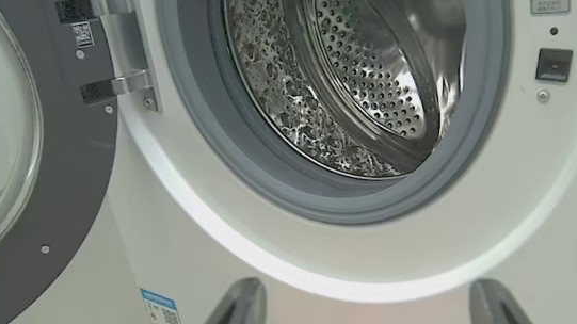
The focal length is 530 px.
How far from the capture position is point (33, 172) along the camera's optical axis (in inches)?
17.15

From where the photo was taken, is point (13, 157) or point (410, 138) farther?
point (410, 138)

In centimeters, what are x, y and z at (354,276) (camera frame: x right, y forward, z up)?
(6.6, 51.7, -11.3)

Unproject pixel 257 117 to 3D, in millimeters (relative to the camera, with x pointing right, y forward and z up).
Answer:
(-33, 619, 47)

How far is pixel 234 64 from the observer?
0.623 meters

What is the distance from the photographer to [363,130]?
2.864 feet

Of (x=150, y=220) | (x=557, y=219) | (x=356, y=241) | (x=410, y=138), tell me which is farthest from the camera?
(x=410, y=138)

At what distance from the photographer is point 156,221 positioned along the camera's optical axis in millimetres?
637

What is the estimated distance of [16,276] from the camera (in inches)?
19.57

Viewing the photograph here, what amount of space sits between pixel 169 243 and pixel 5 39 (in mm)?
278

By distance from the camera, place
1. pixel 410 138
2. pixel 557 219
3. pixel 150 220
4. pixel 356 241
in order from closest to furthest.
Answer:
pixel 557 219 < pixel 356 241 < pixel 150 220 < pixel 410 138

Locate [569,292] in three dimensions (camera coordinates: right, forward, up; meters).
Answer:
(0.221, 0.380, -0.099)

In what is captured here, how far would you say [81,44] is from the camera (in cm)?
53.3

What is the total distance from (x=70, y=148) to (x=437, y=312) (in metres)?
0.376

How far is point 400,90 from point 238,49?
1.054ft

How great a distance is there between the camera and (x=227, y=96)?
23.60 inches

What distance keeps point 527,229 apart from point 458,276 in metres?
0.078

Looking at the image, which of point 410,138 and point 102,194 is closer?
point 102,194

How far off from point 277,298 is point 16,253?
25.2 cm

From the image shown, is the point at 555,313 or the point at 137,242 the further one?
the point at 137,242

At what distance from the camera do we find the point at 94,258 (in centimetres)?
110.4

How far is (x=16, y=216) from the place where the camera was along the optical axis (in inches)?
16.94

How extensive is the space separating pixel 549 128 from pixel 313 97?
54.6 centimetres
